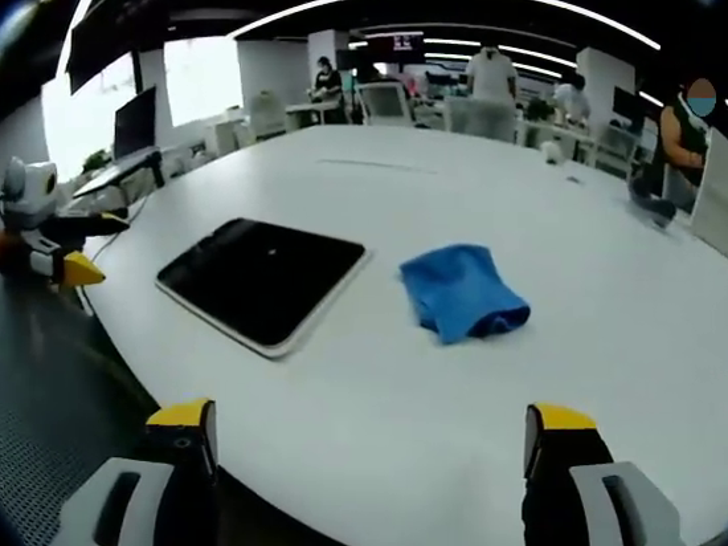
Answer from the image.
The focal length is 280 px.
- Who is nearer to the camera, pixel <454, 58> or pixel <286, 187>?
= pixel <286, 187>
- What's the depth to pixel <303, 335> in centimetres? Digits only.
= 21.5
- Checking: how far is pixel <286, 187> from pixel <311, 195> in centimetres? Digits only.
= 7.6
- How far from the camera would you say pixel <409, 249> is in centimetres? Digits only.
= 30.8
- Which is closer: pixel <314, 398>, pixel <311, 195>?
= pixel <314, 398>
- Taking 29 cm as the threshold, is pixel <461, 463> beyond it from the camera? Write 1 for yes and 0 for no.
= 0
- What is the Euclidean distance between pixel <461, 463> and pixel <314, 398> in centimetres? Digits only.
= 10.4
